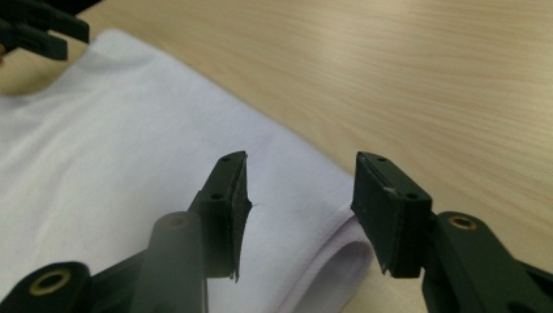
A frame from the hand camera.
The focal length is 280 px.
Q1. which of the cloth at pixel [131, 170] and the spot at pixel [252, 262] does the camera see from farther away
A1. cloth at pixel [131, 170]

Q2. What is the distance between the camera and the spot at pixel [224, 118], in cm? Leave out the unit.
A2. 22

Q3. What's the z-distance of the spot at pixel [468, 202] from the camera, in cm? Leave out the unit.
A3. 16

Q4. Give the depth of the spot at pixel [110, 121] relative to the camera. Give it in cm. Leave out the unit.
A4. 26

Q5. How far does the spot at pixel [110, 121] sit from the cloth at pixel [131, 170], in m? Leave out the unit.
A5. 0.07

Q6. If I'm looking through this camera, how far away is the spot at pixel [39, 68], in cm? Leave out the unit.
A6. 41

